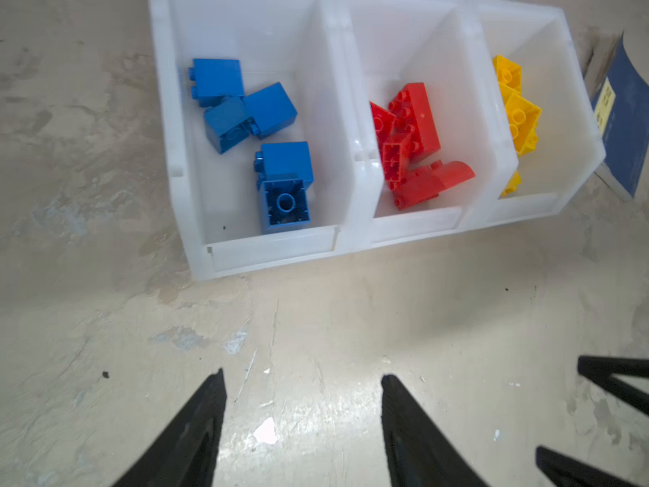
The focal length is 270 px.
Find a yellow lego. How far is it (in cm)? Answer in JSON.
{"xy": [508, 70], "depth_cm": 28.3}
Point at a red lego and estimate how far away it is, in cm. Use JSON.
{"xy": [411, 108], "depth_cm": 25.6}
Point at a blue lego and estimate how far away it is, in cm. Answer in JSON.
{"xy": [216, 75], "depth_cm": 22.8}
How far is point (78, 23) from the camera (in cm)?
22.6
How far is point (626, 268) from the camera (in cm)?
34.3
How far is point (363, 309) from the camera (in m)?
0.248
